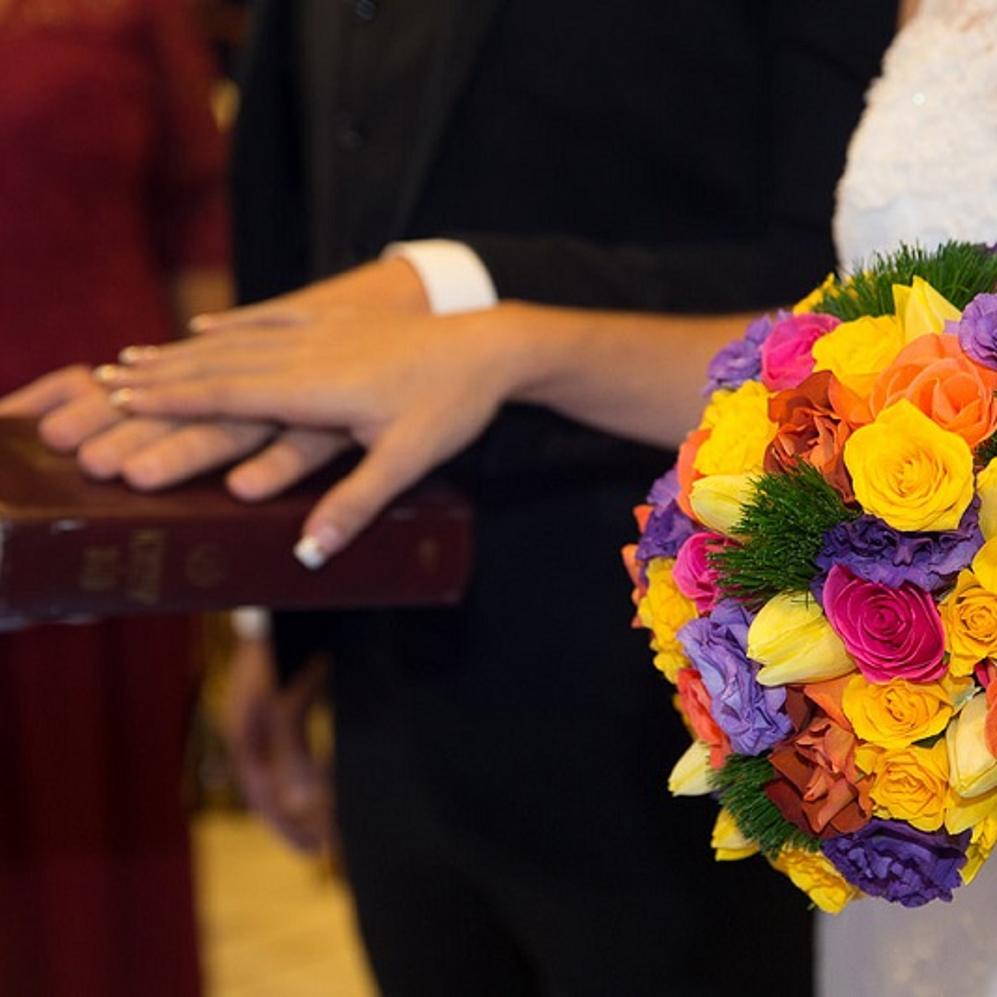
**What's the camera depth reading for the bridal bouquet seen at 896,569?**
The camera is separated from the bridal bouquet seen at 896,569 by 92 cm.

